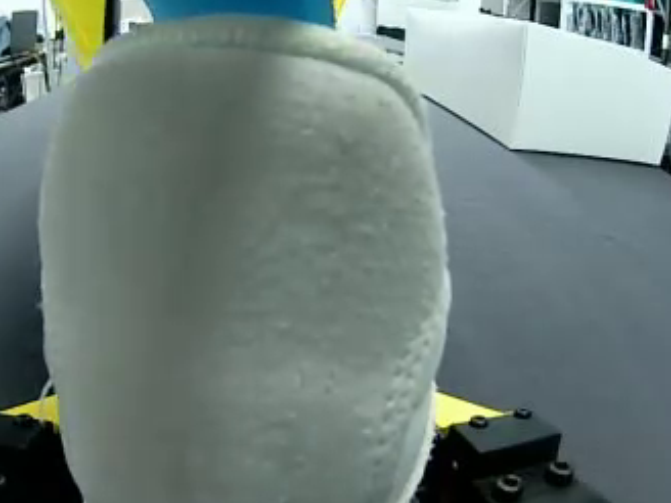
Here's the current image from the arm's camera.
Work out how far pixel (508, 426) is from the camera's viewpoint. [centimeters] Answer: 8.3
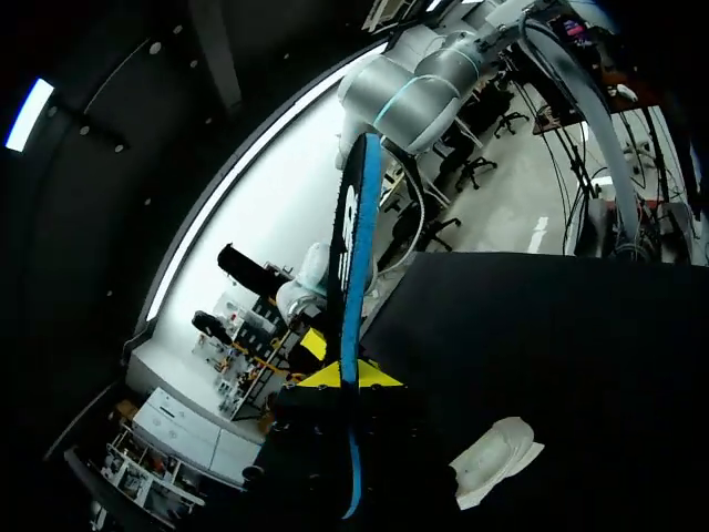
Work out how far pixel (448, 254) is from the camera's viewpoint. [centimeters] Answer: 81.0
